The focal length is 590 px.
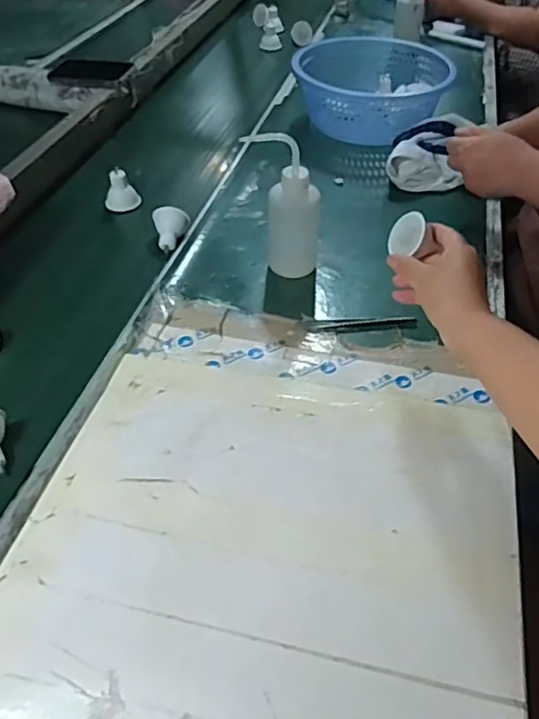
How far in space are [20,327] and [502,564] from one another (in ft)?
1.789

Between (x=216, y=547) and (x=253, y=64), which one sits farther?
(x=253, y=64)

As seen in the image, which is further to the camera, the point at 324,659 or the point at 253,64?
the point at 253,64

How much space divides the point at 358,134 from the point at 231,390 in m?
0.631

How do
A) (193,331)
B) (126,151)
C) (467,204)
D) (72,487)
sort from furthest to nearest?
(126,151) > (467,204) > (193,331) > (72,487)

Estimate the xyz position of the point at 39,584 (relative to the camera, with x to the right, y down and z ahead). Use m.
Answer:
(-0.174, 0.171, 0.479)

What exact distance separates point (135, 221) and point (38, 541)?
500mm

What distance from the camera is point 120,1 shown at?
5.298 feet

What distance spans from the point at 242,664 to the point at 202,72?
1270 mm

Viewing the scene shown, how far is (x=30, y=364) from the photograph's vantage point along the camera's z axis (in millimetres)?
644

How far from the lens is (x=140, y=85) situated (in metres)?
1.088

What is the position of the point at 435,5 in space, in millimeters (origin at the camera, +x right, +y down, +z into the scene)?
(433, -924, 1452)

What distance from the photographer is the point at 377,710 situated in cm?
41.2

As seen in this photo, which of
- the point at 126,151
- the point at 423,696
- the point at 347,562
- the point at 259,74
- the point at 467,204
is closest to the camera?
the point at 423,696

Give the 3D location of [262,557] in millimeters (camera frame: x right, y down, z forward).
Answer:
(-4, 158, 491)

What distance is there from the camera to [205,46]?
4.625 feet

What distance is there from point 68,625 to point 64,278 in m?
0.434

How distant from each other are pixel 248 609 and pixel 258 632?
1.9cm

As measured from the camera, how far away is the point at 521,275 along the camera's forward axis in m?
0.823

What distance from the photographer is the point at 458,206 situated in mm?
857

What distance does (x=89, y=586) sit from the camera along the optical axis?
0.473 m

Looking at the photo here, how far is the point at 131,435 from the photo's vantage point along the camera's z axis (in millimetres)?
570

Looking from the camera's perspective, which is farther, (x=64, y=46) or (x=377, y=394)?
(x=64, y=46)
